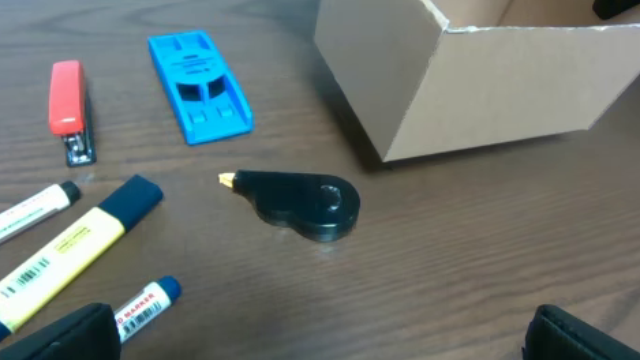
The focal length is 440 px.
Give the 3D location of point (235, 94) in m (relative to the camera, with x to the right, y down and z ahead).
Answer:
(-0.067, -0.067, 0.347)

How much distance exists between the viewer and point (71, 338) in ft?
0.261

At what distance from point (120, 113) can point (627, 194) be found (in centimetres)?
40.2

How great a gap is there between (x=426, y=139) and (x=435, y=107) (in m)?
0.029

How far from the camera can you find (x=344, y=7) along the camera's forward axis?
296 mm

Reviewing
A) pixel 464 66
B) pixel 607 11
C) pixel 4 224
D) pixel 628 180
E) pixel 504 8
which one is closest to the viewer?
pixel 464 66

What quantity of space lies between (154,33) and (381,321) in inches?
14.45

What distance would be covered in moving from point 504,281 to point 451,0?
0.240 metres

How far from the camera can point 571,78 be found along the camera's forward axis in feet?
0.903

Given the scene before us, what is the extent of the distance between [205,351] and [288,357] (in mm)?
43

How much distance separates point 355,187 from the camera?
1.045 feet

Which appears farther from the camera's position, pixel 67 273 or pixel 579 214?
pixel 579 214

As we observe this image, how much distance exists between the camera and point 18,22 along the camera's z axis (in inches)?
17.40

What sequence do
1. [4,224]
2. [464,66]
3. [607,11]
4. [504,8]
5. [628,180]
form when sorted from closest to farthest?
[464,66] < [4,224] < [607,11] < [628,180] < [504,8]

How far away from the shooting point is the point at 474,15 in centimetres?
39.1

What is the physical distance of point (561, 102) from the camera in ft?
0.960

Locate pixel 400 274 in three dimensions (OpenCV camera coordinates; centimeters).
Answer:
(4.9, 5.7, 27.0)

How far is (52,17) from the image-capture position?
45.7cm

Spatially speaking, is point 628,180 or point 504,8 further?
point 504,8

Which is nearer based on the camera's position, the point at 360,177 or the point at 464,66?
the point at 464,66

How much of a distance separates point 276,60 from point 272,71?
21 millimetres

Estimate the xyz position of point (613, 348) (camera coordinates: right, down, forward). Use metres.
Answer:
(0.049, 0.028, 0.073)

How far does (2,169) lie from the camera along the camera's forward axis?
0.988ft
